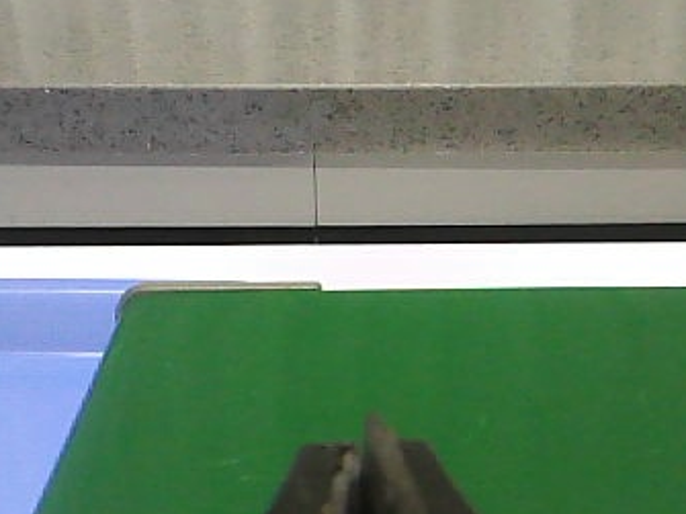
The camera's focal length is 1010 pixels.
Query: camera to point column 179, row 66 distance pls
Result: 0.571 meters.
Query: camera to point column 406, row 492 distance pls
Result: 0.096 meters.
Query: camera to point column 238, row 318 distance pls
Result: 0.369 meters.
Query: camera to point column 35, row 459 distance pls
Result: 0.403 meters.
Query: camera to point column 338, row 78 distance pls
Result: 0.548 meters.
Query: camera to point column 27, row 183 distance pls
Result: 0.572 meters.
